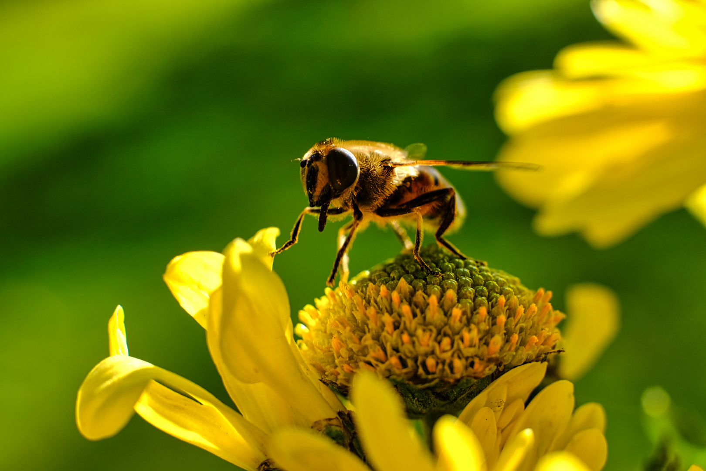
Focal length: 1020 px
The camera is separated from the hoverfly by 63 mm.
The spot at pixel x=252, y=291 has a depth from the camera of 45 mm.
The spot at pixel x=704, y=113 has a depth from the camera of 52 mm.
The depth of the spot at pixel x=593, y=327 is 45 mm.
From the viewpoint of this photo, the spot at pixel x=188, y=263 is 51 mm away.
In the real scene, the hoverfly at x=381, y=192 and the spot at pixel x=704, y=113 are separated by 20 mm, point to point.
